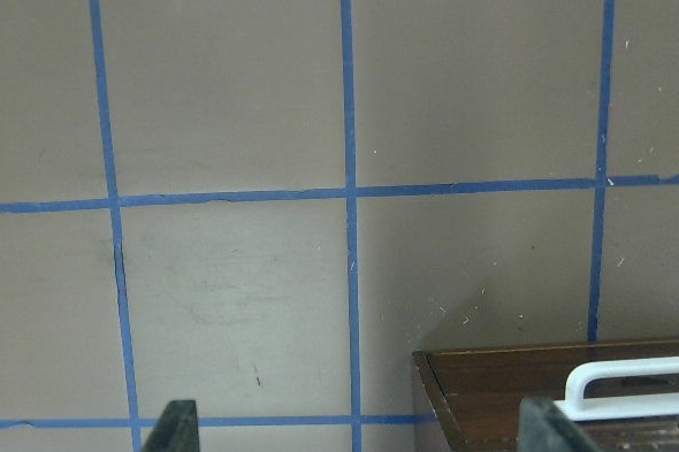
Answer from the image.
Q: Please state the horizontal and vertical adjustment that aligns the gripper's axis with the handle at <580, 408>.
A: 16.5 cm to the right, 9.7 cm down
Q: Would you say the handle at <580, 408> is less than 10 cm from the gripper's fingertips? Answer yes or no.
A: No
